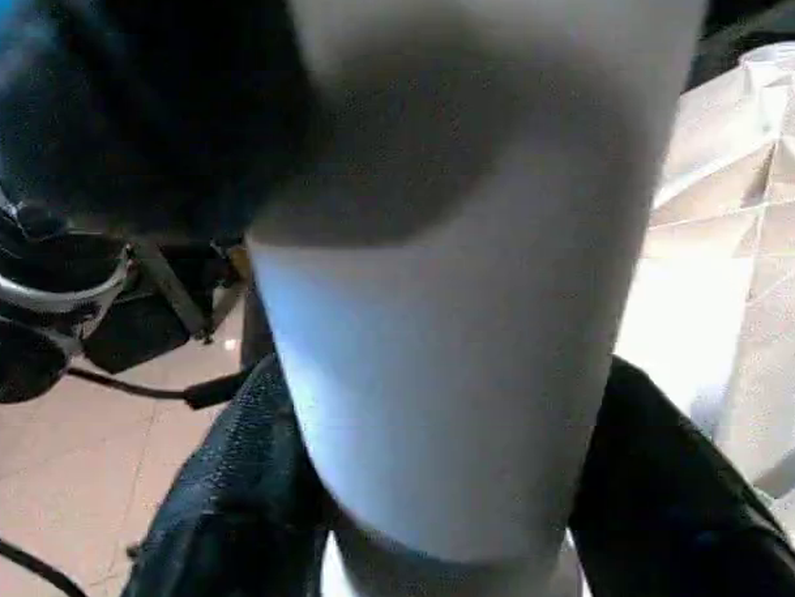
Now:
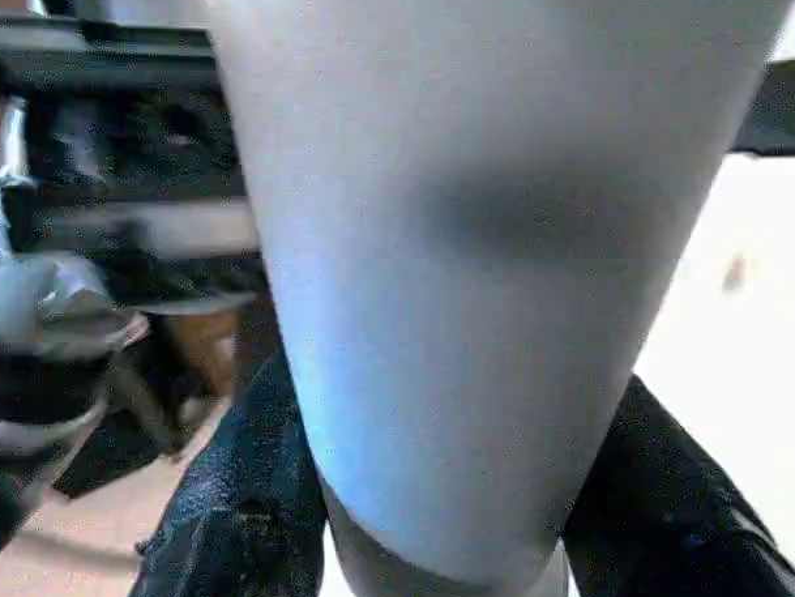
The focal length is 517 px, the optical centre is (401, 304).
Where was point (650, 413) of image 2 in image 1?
on the gripper
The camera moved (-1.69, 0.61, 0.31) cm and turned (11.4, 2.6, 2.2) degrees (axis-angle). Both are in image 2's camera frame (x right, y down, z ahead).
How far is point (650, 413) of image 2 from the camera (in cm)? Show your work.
Same point in image 1: it moves with the camera, so can't triangulate
Depth ≈ 7.7 cm
